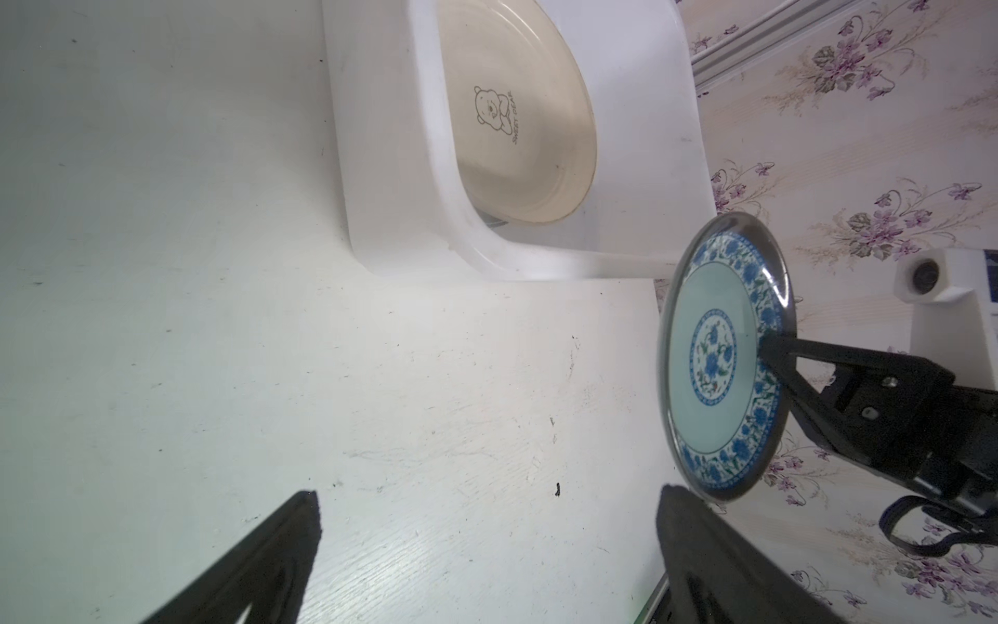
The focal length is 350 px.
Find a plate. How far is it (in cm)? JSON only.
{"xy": [725, 404], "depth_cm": 21.8}
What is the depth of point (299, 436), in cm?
21.6
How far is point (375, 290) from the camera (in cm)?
26.2
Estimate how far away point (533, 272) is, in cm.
16.4
